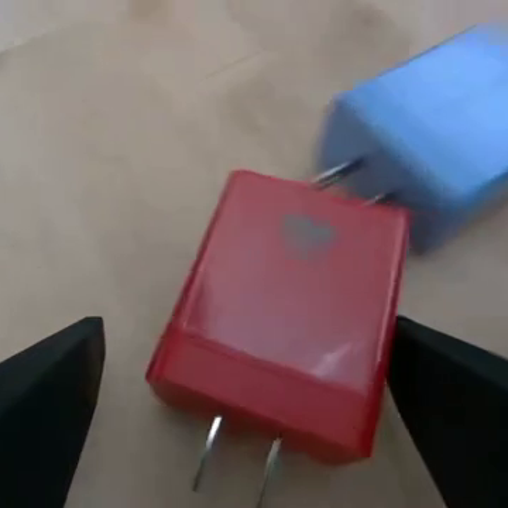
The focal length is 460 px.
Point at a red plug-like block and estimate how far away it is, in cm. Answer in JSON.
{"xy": [271, 359], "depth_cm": 8.8}
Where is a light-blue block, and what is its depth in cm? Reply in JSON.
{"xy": [453, 122], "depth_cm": 11.5}
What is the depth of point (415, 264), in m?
0.126
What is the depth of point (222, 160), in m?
0.144
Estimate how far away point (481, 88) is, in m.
0.120
